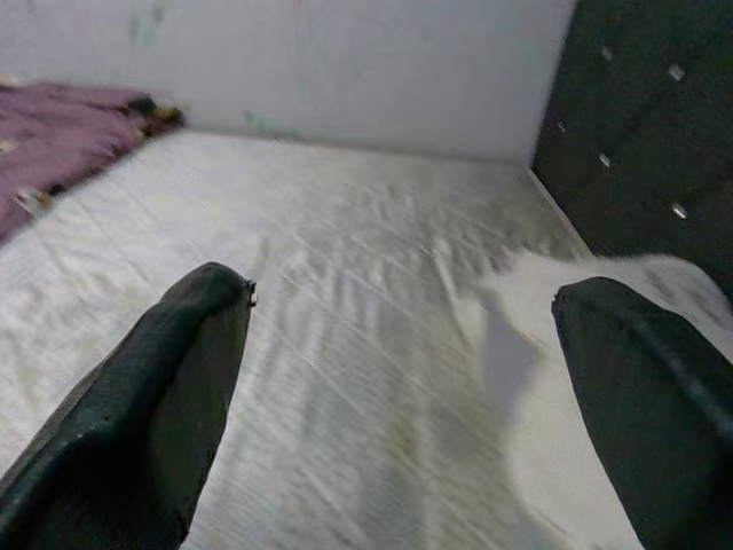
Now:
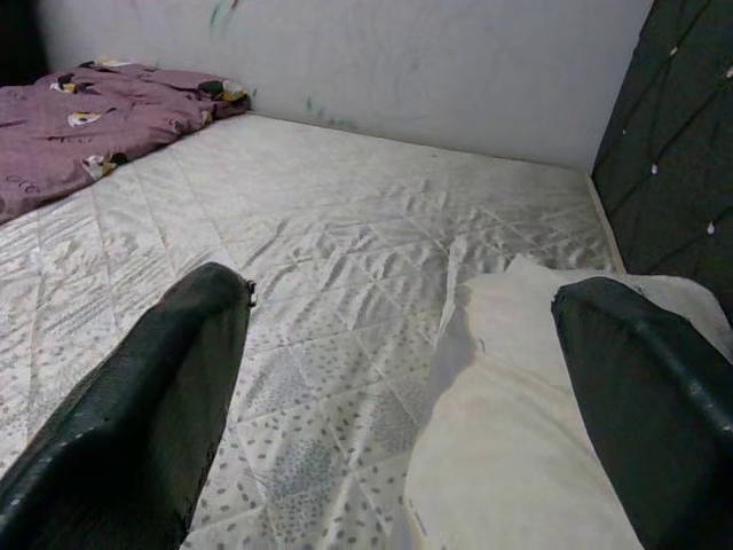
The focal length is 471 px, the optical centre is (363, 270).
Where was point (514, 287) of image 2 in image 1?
[542, 283]
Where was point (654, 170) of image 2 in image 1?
[604, 159]
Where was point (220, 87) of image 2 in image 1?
[151, 105]
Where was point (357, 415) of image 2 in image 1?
[418, 433]
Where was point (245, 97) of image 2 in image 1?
[179, 114]
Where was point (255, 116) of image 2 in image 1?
[192, 132]
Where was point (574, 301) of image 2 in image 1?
on the gripper
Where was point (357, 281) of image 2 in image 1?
[364, 296]
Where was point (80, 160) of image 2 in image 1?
[15, 198]
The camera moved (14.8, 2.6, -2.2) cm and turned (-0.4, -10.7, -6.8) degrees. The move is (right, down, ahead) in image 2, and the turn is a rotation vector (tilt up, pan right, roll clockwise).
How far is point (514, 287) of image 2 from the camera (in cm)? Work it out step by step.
Same point in image 1: (542, 283)
Lens distortion: small
With the camera's turn undone = (542, 283) rotated by (0.4, 10.7, 6.8) degrees = (648, 309)
Disparity in x = 648 − 514 = 134 px
Pixels from centre = 648 − 363 = 285 px
Depth = (focal length × move right − pixels from centre × move ahead) / disparity = (471 × 14.8 − 285 × (-2.2)) / 134 = (6970.8 − (-627)) / 134 = 7597.8 / 134 = 56.7 cm
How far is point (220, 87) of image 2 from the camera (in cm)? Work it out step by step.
Same point in image 1: (151, 105)
Lens distortion: small
With the camera's turn undone = (151, 105) rotated by (0.4, 10.7, 6.8) degrees = (269, 94)
Disparity in x = 269 − 220 = 49 px
Pixels from centre = 269 − 363 = -94 px
Depth = (focal length × move right − pixels from centre × move ahead) / disparity = (471 × 14.8 − (-94) × (-2.2)) / 49 = (6970.8 − 206.8) / 49 = 6764 / 49 = 138.0 cm
